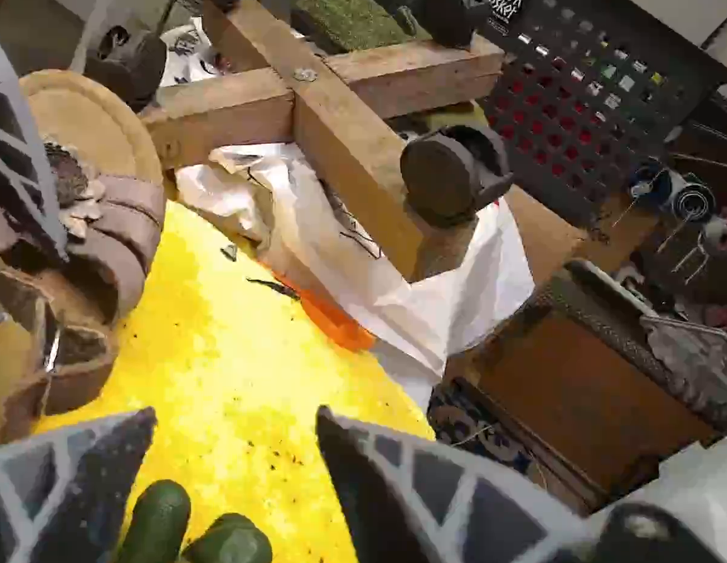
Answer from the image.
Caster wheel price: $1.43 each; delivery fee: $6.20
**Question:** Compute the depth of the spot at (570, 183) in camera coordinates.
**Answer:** 700mm

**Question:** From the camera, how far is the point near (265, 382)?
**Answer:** 273mm

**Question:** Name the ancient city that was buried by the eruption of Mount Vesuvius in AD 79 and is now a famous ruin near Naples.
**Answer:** Pompeii

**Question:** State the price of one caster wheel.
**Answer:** One caster wheel costs $1.43.

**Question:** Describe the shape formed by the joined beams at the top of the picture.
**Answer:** A cross

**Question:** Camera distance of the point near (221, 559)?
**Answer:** 151mm

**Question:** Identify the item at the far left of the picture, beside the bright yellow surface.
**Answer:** It is a strappy sandal with a flower-like decoration.

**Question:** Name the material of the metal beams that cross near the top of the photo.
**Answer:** They're wood, not metal.

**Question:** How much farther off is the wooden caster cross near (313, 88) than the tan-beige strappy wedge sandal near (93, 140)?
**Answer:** 177mm

